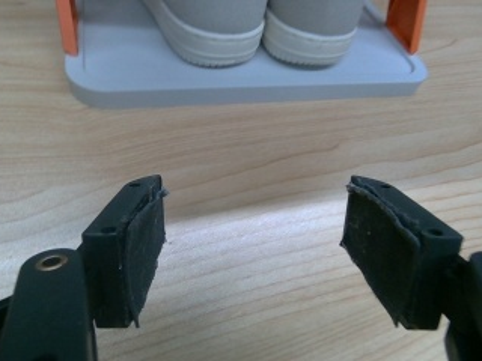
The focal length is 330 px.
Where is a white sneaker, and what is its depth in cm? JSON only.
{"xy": [211, 29], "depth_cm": 17.8}
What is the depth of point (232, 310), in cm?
13.1
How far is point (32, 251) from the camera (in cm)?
13.0
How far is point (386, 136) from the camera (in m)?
0.205
